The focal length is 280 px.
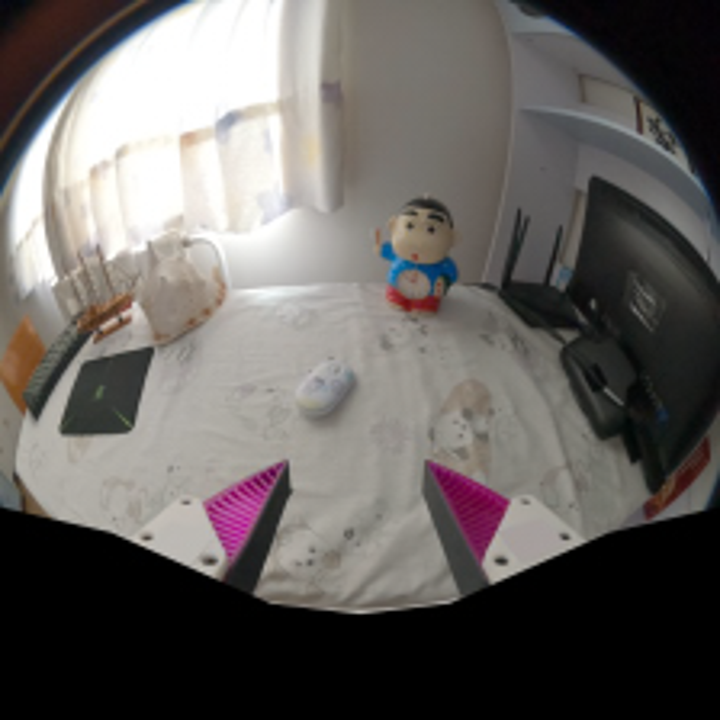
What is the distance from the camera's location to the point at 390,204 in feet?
2.311

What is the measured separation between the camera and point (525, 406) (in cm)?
39.6

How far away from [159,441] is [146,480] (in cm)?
6.6

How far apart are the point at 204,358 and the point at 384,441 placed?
337 mm

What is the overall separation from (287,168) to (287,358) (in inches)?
20.37

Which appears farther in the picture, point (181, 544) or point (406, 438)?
point (406, 438)

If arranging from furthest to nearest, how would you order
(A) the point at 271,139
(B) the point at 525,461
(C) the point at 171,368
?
(A) the point at 271,139
(C) the point at 171,368
(B) the point at 525,461

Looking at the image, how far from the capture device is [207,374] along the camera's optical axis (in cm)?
41.7

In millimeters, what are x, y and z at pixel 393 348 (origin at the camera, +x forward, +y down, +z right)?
(477, -17, 57)

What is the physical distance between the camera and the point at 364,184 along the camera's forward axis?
0.664m

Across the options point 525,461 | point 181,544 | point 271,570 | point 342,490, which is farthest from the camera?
point 525,461

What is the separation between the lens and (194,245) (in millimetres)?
689

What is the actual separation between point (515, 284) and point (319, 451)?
59.3 centimetres

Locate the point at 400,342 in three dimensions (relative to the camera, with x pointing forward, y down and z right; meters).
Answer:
(0.488, -0.029, 0.069)

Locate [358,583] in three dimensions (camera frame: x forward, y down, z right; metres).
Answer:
(0.224, 0.236, -0.002)

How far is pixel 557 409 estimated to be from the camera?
39.1 centimetres

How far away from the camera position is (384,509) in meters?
0.289

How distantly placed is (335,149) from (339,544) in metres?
0.733

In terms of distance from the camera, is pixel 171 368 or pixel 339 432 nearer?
pixel 339 432

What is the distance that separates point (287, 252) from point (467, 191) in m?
0.571

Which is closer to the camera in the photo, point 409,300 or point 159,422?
point 159,422

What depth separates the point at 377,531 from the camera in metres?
0.270

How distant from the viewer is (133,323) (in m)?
0.505
